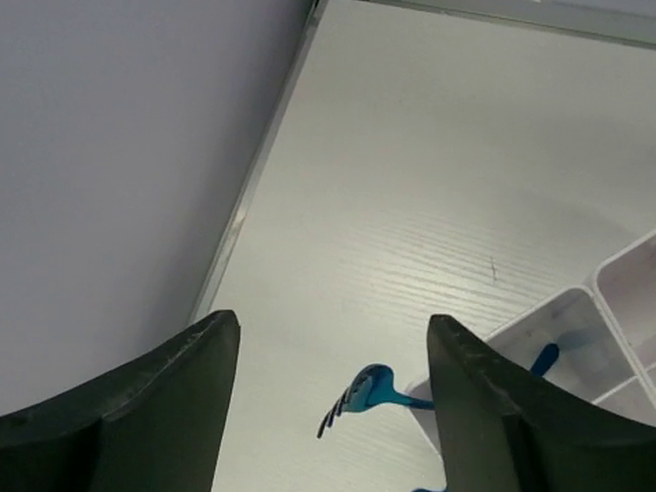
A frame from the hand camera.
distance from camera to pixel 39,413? Roughly 8.0 centimeters.
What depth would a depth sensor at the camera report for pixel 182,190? Roughly 42.0 centimeters.
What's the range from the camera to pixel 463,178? Roughly 39.0 centimeters.
